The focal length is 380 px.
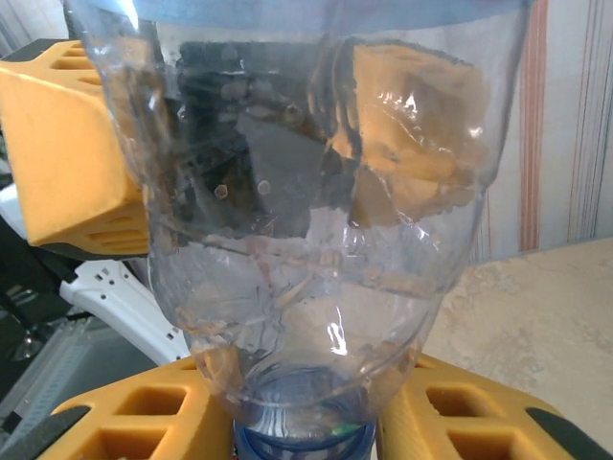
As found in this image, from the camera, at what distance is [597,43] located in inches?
21.50

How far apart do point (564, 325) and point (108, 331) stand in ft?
2.86

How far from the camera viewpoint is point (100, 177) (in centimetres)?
6.1

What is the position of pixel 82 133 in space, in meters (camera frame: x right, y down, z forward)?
(-0.036, -0.015, 0.060)

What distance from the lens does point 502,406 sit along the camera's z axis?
2.50 inches

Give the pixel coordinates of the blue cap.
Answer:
[302,448]

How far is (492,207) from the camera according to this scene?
0.69 m

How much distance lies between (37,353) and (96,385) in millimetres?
253

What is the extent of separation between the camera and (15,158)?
71 mm

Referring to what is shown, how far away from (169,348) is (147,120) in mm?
428

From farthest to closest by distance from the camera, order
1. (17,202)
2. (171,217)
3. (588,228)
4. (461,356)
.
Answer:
(588,228)
(461,356)
(17,202)
(171,217)

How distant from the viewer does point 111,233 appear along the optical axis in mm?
75

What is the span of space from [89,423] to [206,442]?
0.063 feet

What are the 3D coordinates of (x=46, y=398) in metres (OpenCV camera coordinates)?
(-0.495, 0.328, 0.719)

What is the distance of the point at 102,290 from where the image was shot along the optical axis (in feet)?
1.37

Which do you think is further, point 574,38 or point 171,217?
point 574,38

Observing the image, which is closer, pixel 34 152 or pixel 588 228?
pixel 34 152

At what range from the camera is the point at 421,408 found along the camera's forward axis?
64 millimetres

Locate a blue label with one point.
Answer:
(268,10)
